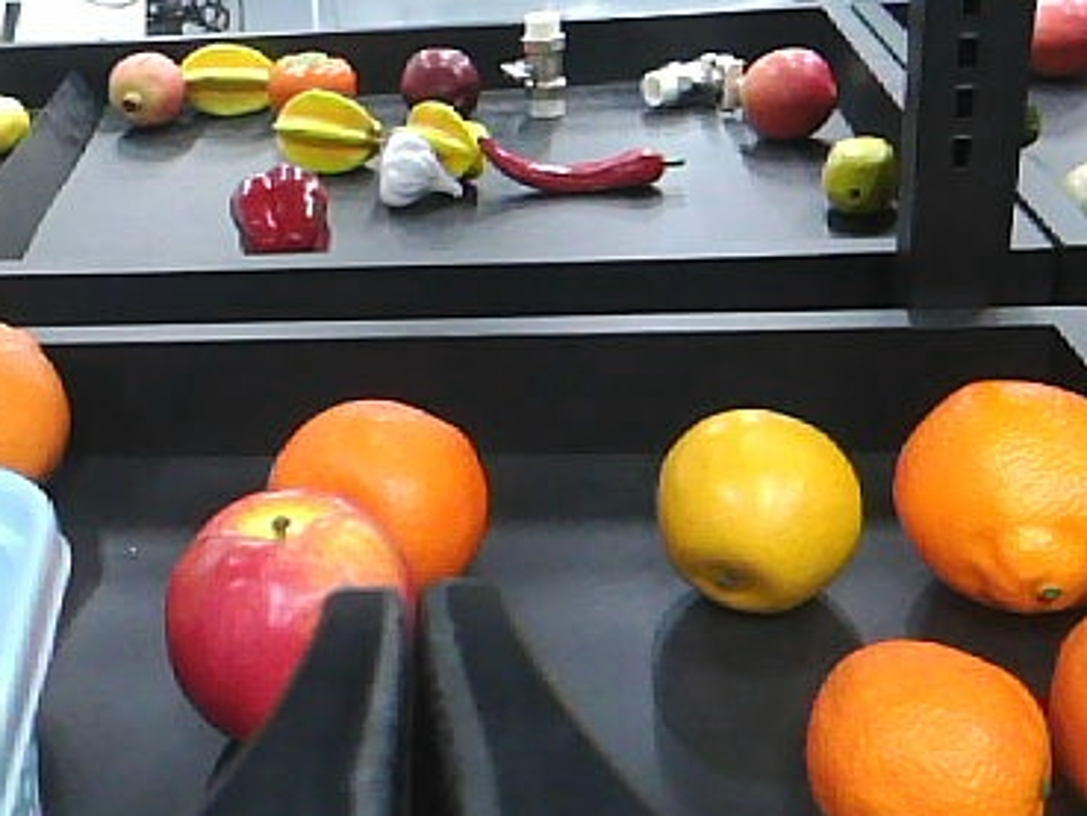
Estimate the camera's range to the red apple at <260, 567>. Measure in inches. Roughly 21.2 inches from the viewpoint.
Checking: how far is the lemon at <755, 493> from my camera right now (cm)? 59.9 centimeters, roughly.
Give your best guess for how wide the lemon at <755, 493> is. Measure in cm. Probably around 8.3 centimeters.
